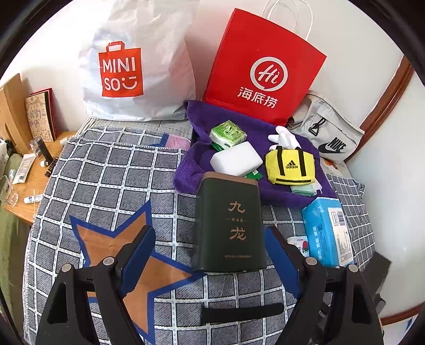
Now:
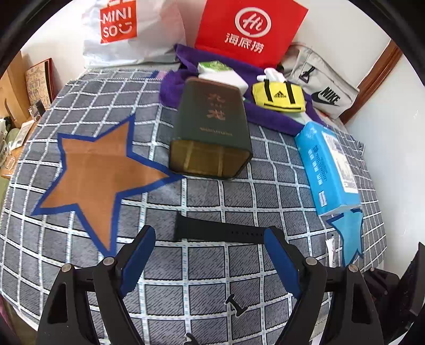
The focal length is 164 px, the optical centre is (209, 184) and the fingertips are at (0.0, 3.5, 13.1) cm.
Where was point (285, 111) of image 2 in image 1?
[296, 184]
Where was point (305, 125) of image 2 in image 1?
[314, 201]
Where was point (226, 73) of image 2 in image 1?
[241, 147]
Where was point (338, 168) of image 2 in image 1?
[338, 245]
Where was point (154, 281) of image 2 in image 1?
out of view
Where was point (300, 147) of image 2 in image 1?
[306, 221]
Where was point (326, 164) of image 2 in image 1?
[327, 244]
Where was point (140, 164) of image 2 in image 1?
[163, 263]
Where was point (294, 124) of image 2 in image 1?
[303, 201]
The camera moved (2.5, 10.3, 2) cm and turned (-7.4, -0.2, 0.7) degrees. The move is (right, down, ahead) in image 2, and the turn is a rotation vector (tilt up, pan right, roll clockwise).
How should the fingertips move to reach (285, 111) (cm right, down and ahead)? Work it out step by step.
In image 1: (296, 184)
Lens distortion: too large to triangulate
Depth by eye ~ 26.8 cm
Right of the camera ~ 14.6 cm
Down from the camera ~ -14.2 cm
From the fingertips = (right, down, depth) - fingertips = (14.6, -14.2, 26.8) - (0.0, 3.5, 13.1) = (14.6, -17.7, 13.7) cm
Between the fingers? no
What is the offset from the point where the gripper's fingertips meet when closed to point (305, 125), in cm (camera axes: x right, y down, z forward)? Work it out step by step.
In image 1: (314, 201)
Lens distortion: too large to triangulate
Depth by eye ~ 24.3 cm
Right of the camera ~ 17.2 cm
Down from the camera ~ -10.6 cm
From the fingertips = (right, down, depth) - fingertips = (17.2, -10.6, 24.3) - (0.0, 3.5, 13.1) = (17.2, -14.1, 11.2) cm
Between the fingers? no
